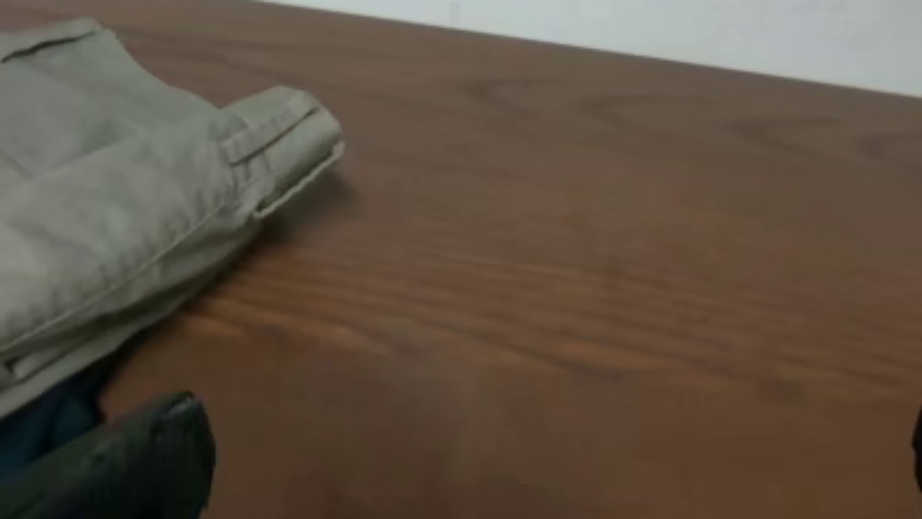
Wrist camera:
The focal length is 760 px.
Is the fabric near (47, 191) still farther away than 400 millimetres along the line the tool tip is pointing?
no
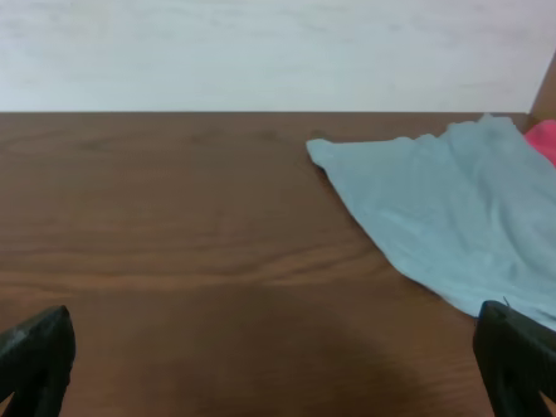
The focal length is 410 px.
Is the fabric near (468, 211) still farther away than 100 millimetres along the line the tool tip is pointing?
yes
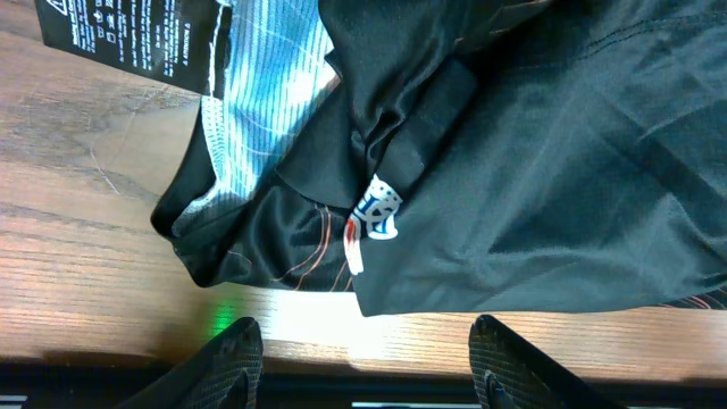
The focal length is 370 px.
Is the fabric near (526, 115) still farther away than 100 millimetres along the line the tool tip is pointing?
no
